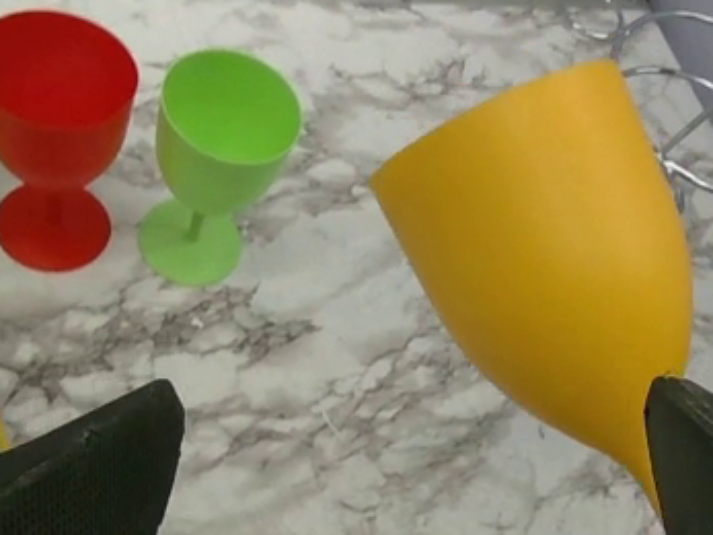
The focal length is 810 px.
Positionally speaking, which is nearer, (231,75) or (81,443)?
(81,443)

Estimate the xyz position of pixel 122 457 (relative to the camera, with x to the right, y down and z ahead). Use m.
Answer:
(-0.035, 0.029, 0.125)

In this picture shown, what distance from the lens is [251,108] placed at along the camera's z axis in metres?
0.529

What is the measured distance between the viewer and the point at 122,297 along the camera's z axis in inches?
23.13

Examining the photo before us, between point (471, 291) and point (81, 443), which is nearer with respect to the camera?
point (81, 443)

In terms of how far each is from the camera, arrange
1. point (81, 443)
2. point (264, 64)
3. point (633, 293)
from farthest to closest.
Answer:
point (264, 64) → point (633, 293) → point (81, 443)

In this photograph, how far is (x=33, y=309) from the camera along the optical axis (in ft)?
1.852

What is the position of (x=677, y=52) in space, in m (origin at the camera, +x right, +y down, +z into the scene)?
(0.414, -0.278, 1.007)

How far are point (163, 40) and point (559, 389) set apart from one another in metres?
0.580

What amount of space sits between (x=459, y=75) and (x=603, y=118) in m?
0.616

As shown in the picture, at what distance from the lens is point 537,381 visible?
8.59 inches

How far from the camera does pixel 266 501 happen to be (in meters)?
0.552

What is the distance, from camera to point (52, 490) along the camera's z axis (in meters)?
0.104

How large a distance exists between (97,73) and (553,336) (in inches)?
14.82

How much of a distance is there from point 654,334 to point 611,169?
0.151 ft

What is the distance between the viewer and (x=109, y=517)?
0.120 metres

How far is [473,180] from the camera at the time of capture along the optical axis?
20.8 centimetres
